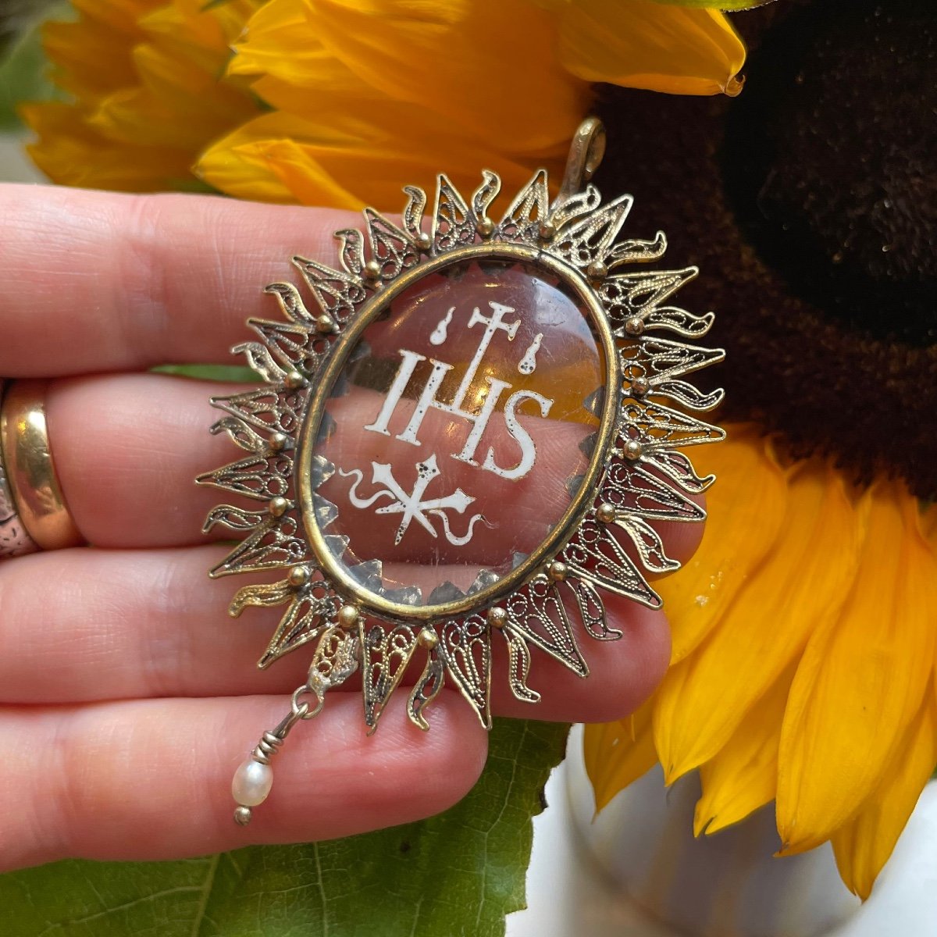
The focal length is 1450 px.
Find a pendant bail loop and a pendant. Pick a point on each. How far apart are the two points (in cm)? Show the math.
Pendant bail loop: at (582, 159), depth ≈ 13.4 cm
Pendant: at (463, 445), depth ≈ 13.4 cm
Difference in the image plane ≈ 2.9 cm
Depth difference = 13.4 - 13.4 = 0.0 cm
Distance = √(difference in the image plane² + depth difference²) = √(2.9² + 0.0²) = 2.9 cm
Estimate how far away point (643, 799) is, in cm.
15.3
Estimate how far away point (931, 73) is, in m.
0.128
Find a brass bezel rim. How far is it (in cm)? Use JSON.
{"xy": [341, 360], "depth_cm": 14.0}
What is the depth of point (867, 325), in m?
0.133
